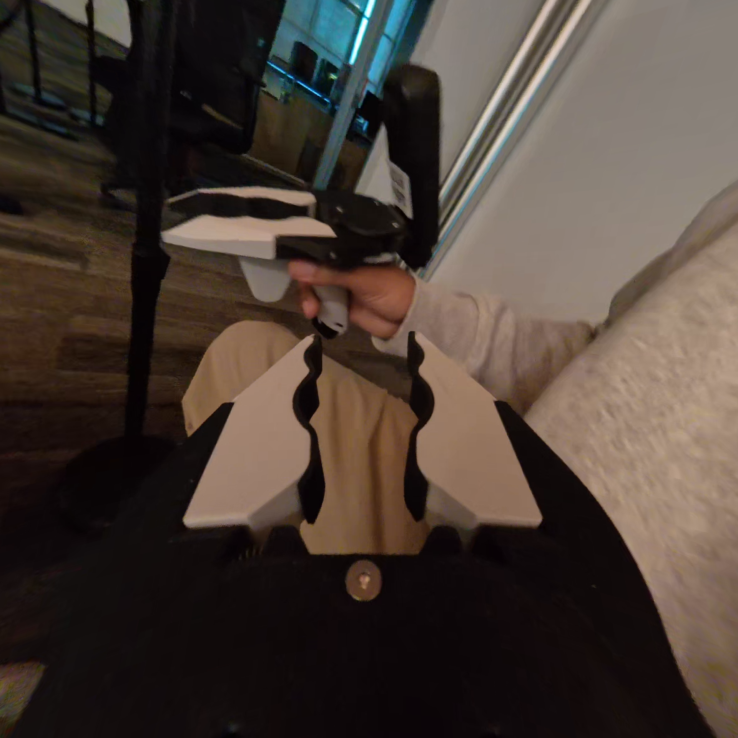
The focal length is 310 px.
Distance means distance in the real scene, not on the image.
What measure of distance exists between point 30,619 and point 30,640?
0.105ft

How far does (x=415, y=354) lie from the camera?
128mm

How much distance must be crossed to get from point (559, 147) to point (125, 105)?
243.5cm

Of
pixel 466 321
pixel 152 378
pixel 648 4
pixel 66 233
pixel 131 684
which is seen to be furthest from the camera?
pixel 648 4

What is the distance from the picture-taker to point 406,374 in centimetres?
166.2

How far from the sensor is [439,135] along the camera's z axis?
0.194 meters

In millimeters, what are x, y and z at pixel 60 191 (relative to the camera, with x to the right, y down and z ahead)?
(-1388, -796, 1393)

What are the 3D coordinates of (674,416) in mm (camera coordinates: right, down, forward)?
(177, 28, 180)

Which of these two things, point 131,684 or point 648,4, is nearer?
point 131,684

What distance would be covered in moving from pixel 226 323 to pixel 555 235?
193.5cm

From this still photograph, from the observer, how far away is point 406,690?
40 mm

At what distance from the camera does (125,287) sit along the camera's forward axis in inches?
45.85

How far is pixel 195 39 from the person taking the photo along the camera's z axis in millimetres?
1474

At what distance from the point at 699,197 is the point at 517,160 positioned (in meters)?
1.082

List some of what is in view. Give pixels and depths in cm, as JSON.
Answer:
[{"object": "pale cushion", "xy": [619, 399], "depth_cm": 20.0}, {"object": "black stand pole", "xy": [143, 279], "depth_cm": 41.9}]

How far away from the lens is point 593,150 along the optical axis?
1750mm

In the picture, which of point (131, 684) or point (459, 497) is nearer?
point (131, 684)

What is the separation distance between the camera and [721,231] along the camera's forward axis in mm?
218
